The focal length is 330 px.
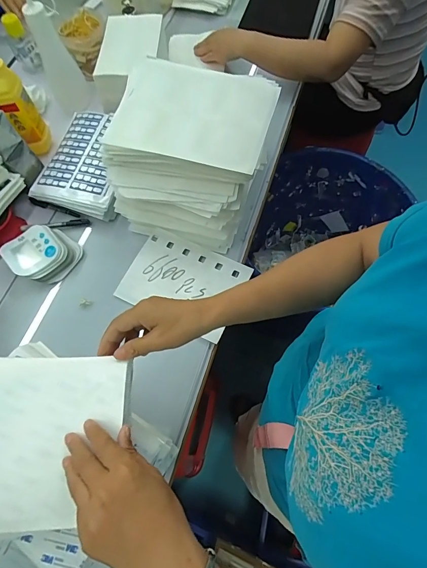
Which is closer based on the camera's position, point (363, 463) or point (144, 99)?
point (363, 463)

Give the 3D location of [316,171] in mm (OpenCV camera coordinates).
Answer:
(331, -364, 1075)

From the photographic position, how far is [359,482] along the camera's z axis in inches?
9.40

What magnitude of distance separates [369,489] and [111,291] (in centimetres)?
54.8

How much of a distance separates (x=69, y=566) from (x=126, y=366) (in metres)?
0.209

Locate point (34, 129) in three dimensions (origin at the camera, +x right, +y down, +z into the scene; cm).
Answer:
(-39.9, -34.4, 74.1)

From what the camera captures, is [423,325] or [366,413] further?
[366,413]

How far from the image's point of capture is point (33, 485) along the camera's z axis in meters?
0.347

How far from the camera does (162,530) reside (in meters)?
0.282

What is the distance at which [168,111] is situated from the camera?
23.38 inches

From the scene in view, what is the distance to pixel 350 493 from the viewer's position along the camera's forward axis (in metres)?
0.240

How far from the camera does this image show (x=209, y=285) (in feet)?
2.126

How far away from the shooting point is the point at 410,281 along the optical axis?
264 millimetres

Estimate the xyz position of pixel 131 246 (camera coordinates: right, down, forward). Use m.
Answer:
(-0.171, -0.078, 0.697)

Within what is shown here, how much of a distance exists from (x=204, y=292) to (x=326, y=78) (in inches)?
27.20

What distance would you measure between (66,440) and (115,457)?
0.084 metres

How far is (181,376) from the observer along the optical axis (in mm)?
592

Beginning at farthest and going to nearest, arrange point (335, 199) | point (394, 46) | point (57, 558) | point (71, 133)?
point (335, 199)
point (394, 46)
point (71, 133)
point (57, 558)

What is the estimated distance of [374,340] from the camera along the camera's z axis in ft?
0.888

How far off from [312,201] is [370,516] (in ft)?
3.605

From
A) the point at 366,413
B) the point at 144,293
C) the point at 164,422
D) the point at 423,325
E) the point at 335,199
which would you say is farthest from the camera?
the point at 335,199

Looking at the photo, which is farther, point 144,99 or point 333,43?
point 333,43
